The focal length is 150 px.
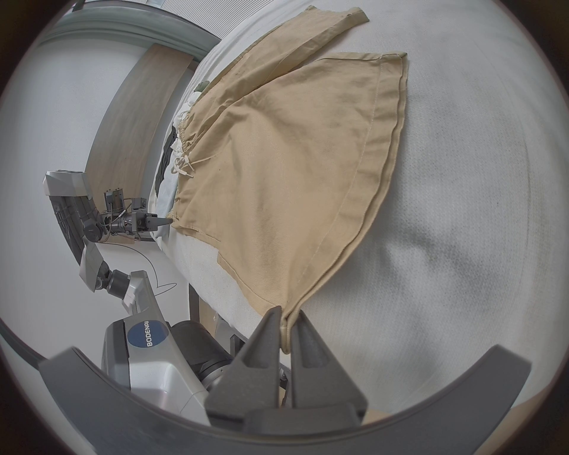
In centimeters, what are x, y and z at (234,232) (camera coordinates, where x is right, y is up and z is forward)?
(-5.8, -0.5, 17.6)

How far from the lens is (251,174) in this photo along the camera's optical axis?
15.5 cm

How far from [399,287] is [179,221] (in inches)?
14.32

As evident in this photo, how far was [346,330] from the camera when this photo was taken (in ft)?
0.324

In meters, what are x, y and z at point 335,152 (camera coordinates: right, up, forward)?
(0.039, 0.057, 0.107)

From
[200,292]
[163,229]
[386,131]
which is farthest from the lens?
[163,229]

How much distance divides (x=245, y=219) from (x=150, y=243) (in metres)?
1.111

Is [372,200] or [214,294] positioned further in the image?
[214,294]

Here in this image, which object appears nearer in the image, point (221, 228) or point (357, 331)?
point (357, 331)

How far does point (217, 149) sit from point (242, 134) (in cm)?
8.0

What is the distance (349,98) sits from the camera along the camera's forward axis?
0.095 m

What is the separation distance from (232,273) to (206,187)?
0.145 metres

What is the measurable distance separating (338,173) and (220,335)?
669 mm

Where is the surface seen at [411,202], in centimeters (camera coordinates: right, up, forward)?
(8.1, 1.6, 7.9)

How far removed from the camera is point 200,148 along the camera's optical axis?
24.3cm

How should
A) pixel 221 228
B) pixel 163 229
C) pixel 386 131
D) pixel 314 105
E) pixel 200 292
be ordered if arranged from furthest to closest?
pixel 163 229 > pixel 200 292 > pixel 221 228 > pixel 314 105 > pixel 386 131

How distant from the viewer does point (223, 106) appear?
20.5 cm

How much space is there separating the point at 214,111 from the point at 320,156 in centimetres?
24.3

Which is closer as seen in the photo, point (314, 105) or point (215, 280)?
point (314, 105)

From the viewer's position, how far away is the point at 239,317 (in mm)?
182

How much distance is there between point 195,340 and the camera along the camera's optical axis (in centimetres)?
24.5

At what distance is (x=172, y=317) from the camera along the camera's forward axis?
0.987 m

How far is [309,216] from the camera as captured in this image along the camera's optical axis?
11.8 cm
